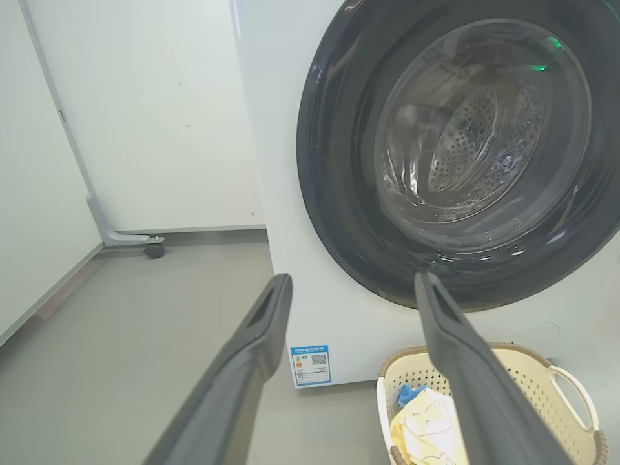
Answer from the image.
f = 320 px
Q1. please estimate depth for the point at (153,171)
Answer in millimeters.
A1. 1089 mm.

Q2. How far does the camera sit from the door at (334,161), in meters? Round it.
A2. 0.39 m.

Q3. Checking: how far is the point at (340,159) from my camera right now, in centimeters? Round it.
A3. 39 cm.

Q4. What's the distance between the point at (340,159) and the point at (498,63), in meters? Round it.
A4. 0.24 m.

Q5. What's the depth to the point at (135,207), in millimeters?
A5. 1149 mm.

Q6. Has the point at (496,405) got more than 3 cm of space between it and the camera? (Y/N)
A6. Y.

